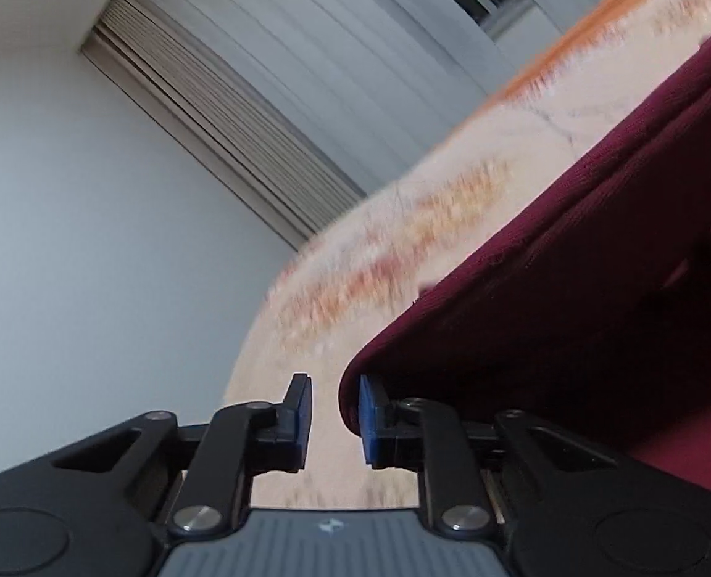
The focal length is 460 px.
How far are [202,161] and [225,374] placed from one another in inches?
55.68

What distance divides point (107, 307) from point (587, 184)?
161.7cm

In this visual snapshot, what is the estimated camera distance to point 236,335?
1837 millimetres

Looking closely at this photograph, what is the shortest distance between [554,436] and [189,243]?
206.2 cm

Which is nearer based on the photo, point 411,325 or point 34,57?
point 411,325

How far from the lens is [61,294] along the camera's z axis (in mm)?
1300

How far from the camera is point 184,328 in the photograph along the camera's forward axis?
165.1 cm

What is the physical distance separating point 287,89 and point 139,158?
89.8cm

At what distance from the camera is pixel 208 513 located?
61 millimetres

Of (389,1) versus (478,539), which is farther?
(389,1)

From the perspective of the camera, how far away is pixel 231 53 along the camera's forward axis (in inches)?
89.98

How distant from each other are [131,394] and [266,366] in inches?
41.64

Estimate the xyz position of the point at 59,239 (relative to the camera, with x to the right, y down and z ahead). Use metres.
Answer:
(-1.078, -0.174, 1.415)

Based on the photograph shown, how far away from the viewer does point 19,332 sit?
110.2 centimetres

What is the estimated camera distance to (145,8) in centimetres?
215.4

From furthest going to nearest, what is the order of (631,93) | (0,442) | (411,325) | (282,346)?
(0,442), (282,346), (631,93), (411,325)

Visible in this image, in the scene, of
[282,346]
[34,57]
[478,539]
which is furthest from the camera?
[34,57]

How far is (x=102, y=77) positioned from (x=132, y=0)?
1.720 ft

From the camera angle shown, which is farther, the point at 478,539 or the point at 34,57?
the point at 34,57

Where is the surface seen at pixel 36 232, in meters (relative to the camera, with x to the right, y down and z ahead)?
(-1.141, -0.197, 1.347)

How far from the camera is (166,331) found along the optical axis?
1.58 m

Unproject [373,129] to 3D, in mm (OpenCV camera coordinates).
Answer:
(102, -868, 2405)

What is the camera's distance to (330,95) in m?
2.35
